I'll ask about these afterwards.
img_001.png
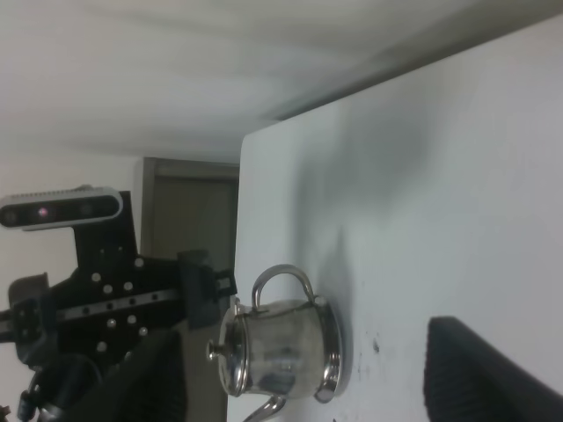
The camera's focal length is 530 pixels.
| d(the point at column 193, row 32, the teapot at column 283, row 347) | 26.8 cm |
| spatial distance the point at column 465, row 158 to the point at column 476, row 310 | 9.7 cm |
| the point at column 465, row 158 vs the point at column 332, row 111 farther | The point at column 332, row 111 |
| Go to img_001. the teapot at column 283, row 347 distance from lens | 45.9 cm |
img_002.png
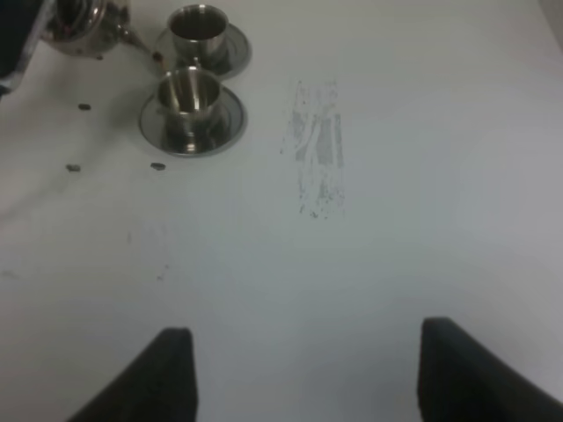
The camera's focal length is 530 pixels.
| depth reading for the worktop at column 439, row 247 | 42.3 cm |
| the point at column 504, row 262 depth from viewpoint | 41.7 cm |
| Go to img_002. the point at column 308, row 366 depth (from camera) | 36.3 cm |
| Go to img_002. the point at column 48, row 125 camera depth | 48.7 cm |
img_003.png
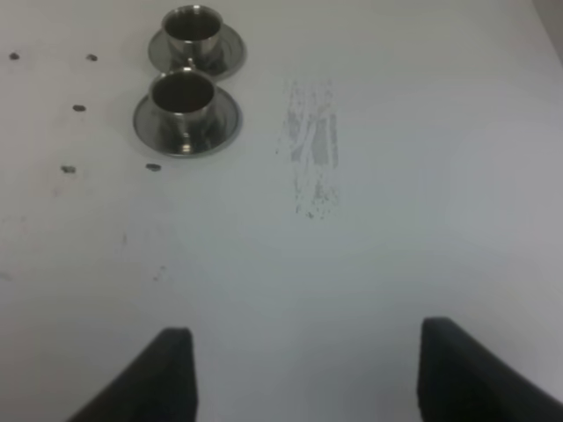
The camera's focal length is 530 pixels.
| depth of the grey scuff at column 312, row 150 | 48.1 cm |
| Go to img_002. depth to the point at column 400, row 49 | 56.8 cm |
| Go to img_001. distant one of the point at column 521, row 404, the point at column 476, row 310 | The point at column 476, row 310 |
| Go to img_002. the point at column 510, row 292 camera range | 40.2 cm |
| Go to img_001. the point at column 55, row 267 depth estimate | 100.3 cm |
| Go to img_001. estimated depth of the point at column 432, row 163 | 38.4 cm |
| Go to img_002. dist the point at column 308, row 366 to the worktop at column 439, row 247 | 14.4 cm |
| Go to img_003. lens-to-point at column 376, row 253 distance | 41.9 cm |
